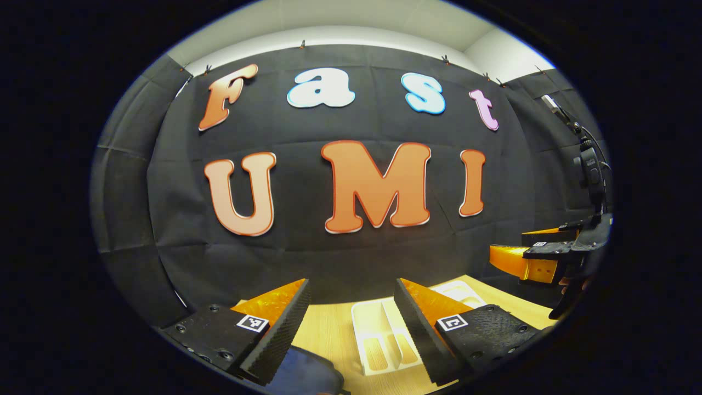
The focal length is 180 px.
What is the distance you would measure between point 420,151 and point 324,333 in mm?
821

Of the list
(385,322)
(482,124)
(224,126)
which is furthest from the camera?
(482,124)

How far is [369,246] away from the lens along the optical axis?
0.600 m

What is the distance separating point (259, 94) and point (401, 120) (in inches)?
21.38

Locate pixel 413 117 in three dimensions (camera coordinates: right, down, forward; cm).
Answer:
(22.9, -35.9, 54.3)

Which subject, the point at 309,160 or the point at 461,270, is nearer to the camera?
the point at 309,160

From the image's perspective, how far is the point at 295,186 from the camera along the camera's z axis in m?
0.535

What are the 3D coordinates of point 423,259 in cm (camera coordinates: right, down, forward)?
(29.3, 25.6, 63.5)

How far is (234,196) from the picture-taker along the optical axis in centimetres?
52.6

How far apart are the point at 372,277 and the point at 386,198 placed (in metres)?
0.357

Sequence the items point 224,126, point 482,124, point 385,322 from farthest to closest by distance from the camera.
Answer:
point 482,124 > point 224,126 > point 385,322

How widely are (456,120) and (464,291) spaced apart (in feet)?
2.363

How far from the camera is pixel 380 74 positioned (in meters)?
0.496

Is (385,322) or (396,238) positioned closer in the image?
(385,322)

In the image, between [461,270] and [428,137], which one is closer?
[428,137]

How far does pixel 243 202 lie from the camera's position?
532mm

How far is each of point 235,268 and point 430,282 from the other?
2.809 ft

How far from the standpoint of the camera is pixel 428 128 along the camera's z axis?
0.550 metres

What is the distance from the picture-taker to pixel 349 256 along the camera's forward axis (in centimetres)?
60.1

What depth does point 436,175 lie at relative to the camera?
581mm

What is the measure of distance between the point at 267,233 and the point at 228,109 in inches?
22.65

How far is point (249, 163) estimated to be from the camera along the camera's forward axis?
1.669 ft

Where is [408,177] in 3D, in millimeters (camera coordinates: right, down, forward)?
(194, -101, 562)
